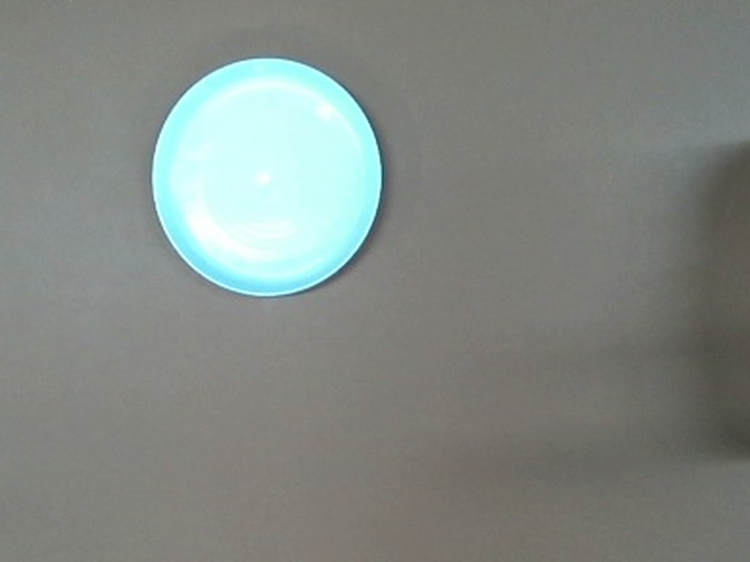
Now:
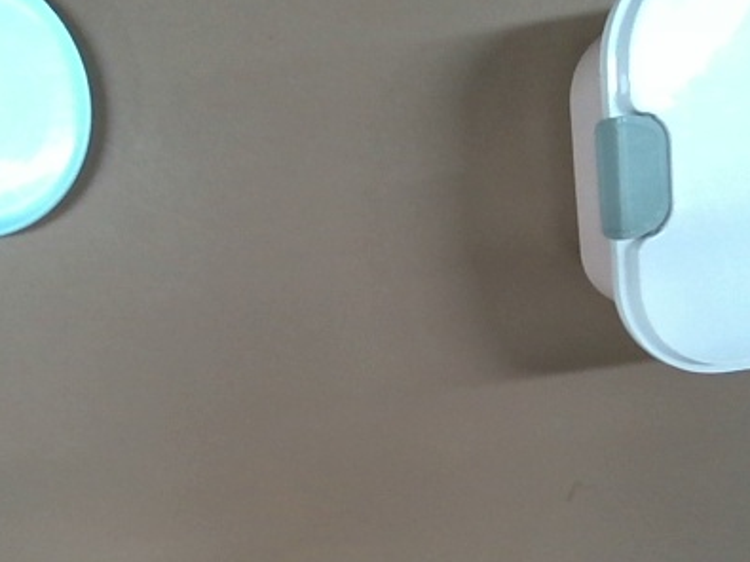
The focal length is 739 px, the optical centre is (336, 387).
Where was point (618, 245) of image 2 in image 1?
out of view
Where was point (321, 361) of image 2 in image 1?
[554, 429]
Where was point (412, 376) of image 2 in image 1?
[639, 450]
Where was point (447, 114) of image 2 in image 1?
[694, 213]
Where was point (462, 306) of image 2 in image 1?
[692, 388]
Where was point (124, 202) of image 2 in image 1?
[391, 272]
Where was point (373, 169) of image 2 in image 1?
[621, 258]
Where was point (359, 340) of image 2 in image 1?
[592, 413]
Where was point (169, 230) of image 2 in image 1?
[429, 300]
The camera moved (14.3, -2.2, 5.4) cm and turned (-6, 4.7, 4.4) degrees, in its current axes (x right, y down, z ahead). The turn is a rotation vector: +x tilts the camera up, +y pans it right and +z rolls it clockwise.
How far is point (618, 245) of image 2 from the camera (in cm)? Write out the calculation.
In image 1: out of view, so can't triangulate
Estimated depth: about 41.2 cm
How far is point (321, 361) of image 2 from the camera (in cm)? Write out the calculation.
In image 1: (554, 429)
Lens distortion: small
Corrected for the turn = (554, 429) rotated by (6, -4.7, -4.4) degrees = (489, 337)
Disparity in x = 489 - 321 = 168 px
Pixels from centre = 489 - 336 = 153 px
Depth = (focal length * move right - pixels from centre * move ahead) / disparity = (739 * 14.3 - 153 * 5.4) / 168 = (10567.7 - 826.2) / 168 = 9741.5 / 168 = 58.0 cm
